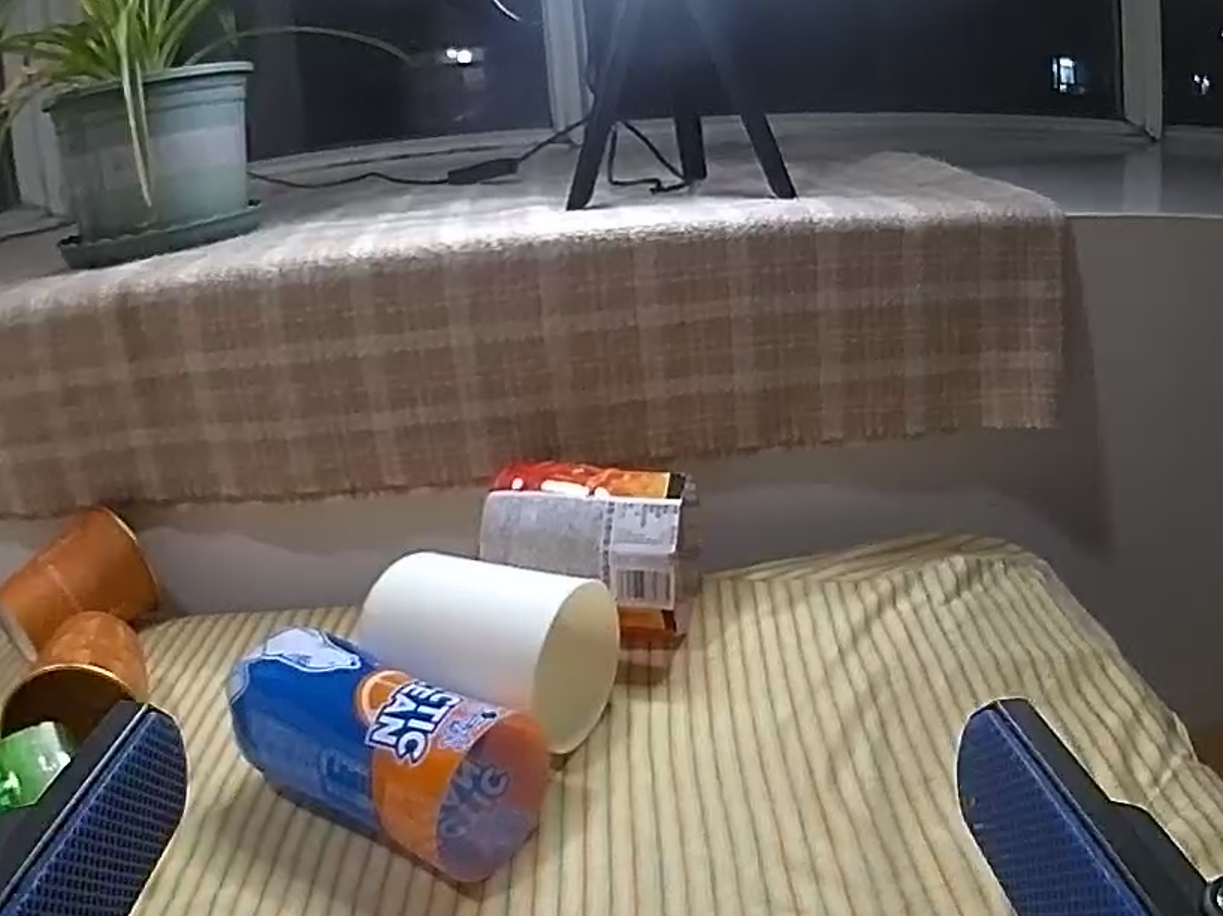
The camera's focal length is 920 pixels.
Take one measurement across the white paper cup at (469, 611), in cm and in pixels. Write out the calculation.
Actual size ≈ 10.8 cm
Opposite edges: (386, 569), (612, 685)
Size in pixels = √((612 − 386)² + (685 − 569)²) = 254 px
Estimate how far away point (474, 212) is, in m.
0.53
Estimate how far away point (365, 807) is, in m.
0.30
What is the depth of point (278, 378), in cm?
46.4
